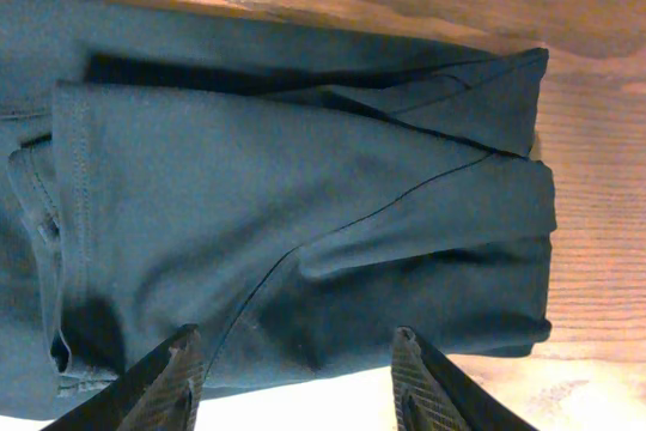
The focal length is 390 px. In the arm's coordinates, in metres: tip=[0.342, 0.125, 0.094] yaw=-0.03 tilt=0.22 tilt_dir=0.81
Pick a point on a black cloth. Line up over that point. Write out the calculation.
Black cloth: at (260, 180)
Spot straight below the gripper: (271, 240)
Offset right in the picture: about -0.004 m
Offset up in the picture: about 0.029 m
Picture right, in the arm's axes = (cos(yaw), sin(yaw)) = (cos(-0.03), sin(-0.03)) = (1.000, -0.030)
Picture up, in the arm's axes = (-sin(yaw), cos(yaw)) = (0.030, 1.000)
Move = offset right * picture right + offset up * picture up = -0.004 * (1.000, -0.030) + 0.029 * (0.030, 1.000) = (-0.003, 0.029) m
Goal = tip + move = (0.342, 0.125) + (-0.003, 0.029) = (0.339, 0.154) m
Length of the move = sqrt((-0.003)^2 + 0.029^2) = 0.029 m
Already lined up (within 0.02 m)? 0.029 >= 0.02, so no
